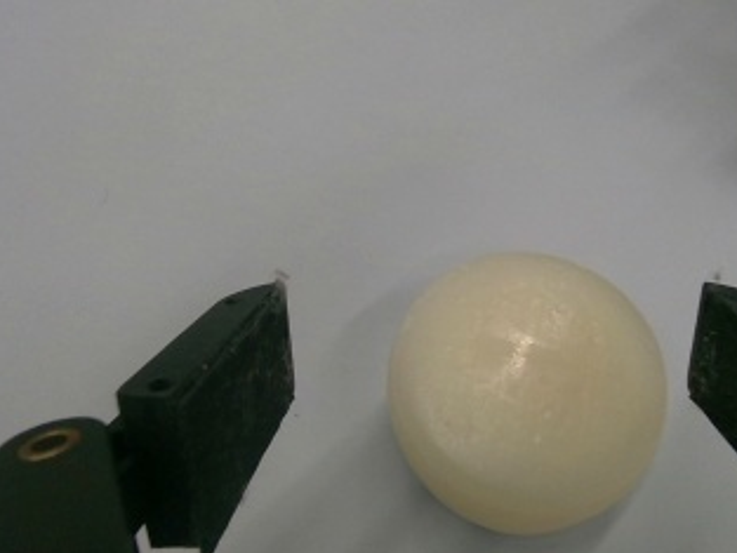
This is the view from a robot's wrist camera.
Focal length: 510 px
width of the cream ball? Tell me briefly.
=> Edge to edge, the cream ball spans 6.3 cm.
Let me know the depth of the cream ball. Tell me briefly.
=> From the viewpoint of this photo, the cream ball is 10.9 cm away.
